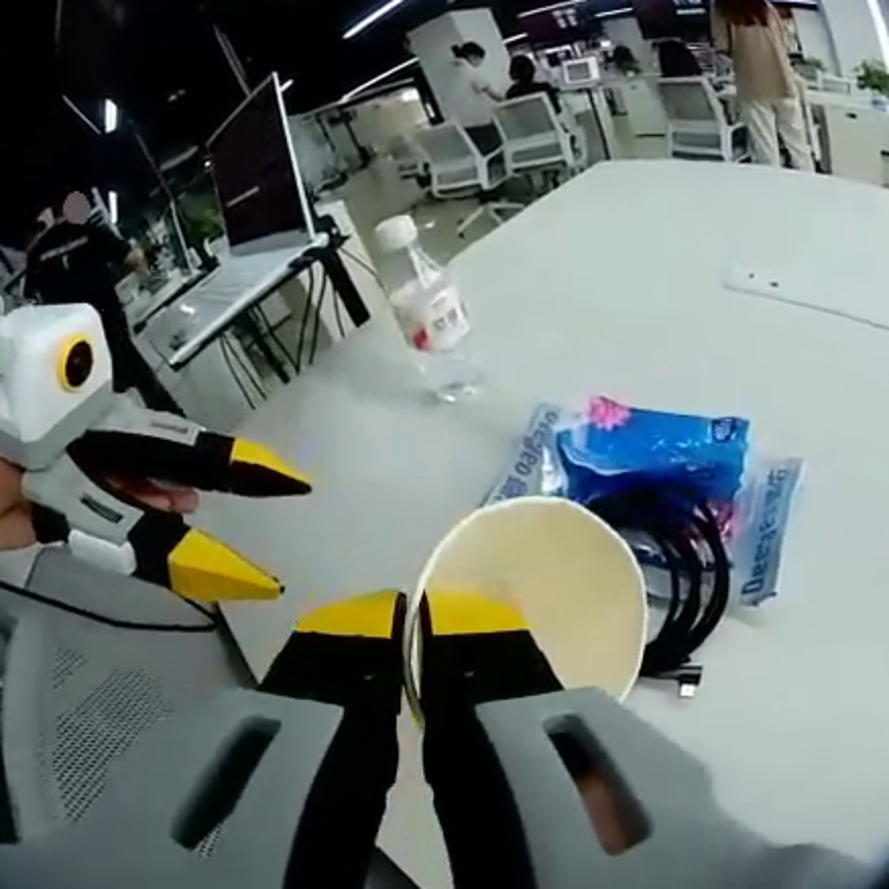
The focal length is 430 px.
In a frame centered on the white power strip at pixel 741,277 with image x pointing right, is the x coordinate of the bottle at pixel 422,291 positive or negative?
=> Negative.
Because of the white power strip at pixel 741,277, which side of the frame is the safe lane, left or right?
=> Left.
